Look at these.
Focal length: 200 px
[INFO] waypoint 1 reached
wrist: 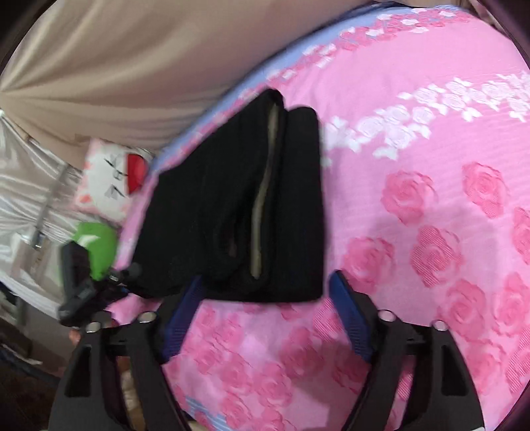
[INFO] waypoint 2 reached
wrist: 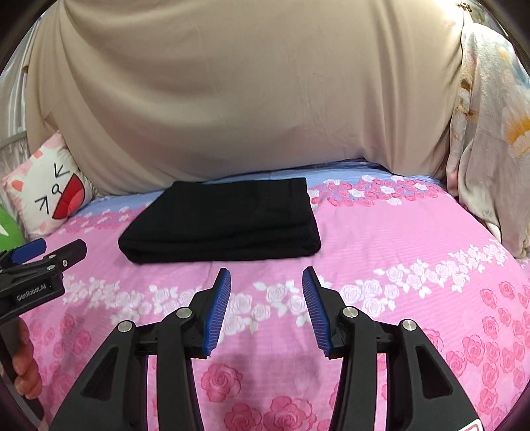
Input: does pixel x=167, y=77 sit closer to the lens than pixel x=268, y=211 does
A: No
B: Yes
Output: A: No
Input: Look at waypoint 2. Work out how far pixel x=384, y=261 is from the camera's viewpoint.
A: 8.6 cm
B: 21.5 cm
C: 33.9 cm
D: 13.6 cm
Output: B: 21.5 cm
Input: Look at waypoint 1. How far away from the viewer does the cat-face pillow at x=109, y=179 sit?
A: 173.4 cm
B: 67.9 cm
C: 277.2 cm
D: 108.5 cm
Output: B: 67.9 cm
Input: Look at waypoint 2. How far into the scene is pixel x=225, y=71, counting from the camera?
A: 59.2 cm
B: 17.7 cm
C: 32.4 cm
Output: C: 32.4 cm
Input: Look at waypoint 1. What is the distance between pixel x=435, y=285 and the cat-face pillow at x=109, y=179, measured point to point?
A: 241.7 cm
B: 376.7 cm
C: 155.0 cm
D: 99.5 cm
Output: D: 99.5 cm
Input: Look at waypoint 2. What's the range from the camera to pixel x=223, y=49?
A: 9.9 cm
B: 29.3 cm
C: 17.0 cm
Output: B: 29.3 cm
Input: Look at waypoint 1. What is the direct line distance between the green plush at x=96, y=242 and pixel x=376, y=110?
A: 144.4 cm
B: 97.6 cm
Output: B: 97.6 cm
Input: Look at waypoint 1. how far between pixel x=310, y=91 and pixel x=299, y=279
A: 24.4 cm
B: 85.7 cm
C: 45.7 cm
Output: A: 24.4 cm
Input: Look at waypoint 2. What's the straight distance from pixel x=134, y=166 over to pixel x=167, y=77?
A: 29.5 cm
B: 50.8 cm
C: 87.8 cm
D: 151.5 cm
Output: A: 29.5 cm
